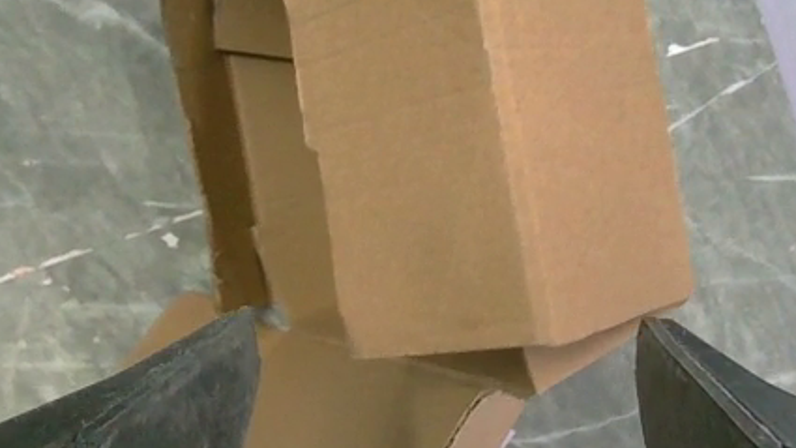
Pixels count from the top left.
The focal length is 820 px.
Which way to the box located at (412, 42) from the tool tip, left or right? left
How far must the jaws travel forward to reach the level of the box located at (412, 42)? In centimetres, please. Leave out the unit. 8.4
